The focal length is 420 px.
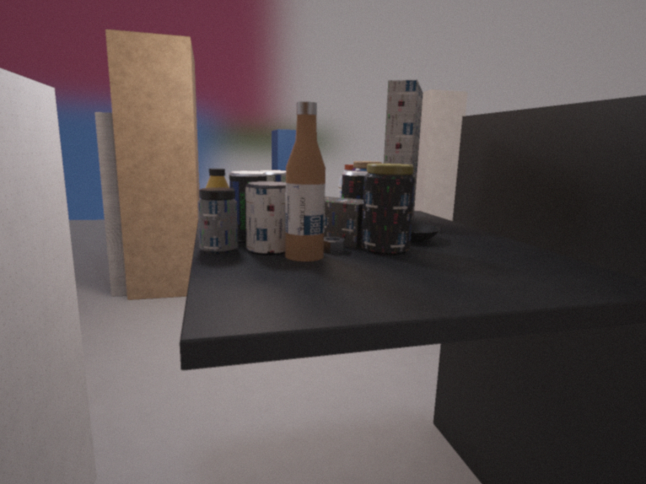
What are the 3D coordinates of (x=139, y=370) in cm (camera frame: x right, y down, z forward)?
(-73.7, 51.6, 167.5)

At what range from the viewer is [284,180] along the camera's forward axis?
97.9 cm

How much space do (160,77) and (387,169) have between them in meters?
1.988

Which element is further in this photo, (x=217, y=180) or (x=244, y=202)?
(x=217, y=180)

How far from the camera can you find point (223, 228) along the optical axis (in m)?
0.647

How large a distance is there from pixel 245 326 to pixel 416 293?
21.3cm

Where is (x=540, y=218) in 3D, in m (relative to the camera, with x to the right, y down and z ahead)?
(0.475, -0.051, 0.914)

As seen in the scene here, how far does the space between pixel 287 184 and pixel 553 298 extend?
382mm

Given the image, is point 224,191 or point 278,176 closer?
point 224,191

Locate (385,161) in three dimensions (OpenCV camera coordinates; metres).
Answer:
(0.131, -0.168, 0.871)

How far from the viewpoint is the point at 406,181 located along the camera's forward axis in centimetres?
65.1

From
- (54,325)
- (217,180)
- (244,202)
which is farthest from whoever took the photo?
(54,325)

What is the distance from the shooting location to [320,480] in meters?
1.146

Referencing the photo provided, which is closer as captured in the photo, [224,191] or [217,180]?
[224,191]

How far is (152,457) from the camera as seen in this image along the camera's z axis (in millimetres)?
1213

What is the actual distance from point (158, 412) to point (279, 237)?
1080 millimetres

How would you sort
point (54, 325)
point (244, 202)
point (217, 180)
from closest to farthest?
point (244, 202) → point (217, 180) → point (54, 325)

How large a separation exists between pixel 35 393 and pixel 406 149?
0.849 meters

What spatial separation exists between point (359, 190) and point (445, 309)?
0.407 m

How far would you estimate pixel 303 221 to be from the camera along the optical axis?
616 mm

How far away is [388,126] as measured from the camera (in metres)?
0.856

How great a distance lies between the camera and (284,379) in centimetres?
164.2

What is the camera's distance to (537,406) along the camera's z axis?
3.077 ft
